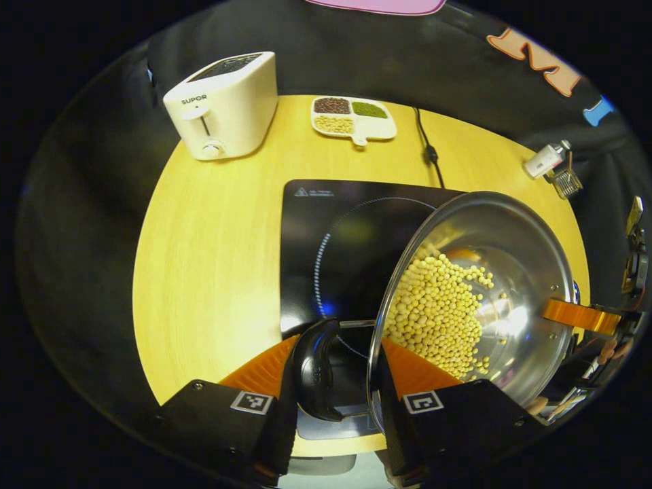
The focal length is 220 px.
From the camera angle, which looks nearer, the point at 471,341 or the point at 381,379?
the point at 381,379

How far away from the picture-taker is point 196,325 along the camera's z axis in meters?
0.211

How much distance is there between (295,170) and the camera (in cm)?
30.2

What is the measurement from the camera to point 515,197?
0.343 m

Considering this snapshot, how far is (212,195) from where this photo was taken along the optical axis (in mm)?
273

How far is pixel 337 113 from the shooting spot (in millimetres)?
348

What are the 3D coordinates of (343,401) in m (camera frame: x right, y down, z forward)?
(0.015, 0.177, 0.163)

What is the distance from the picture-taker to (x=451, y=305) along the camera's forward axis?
0.637 ft

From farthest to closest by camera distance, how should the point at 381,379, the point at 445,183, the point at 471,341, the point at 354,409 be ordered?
1. the point at 445,183
2. the point at 471,341
3. the point at 354,409
4. the point at 381,379

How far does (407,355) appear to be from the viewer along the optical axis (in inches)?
4.10

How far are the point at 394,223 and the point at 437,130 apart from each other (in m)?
0.350

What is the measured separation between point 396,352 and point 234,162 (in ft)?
1.119

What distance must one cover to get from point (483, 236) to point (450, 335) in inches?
5.03

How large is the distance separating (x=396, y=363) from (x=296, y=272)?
136mm

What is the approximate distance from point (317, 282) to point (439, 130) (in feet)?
1.519

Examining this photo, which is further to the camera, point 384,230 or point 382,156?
point 382,156

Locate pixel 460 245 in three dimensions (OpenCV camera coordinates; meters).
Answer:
(0.143, 0.000, 0.200)

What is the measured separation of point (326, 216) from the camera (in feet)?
0.746

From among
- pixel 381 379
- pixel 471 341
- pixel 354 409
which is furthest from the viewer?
pixel 471 341

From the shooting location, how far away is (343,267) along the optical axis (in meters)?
0.211

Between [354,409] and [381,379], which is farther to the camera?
[354,409]

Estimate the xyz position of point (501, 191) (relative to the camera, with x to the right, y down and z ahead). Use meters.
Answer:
(0.376, -0.136, 0.343)

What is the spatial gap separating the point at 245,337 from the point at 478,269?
0.283m
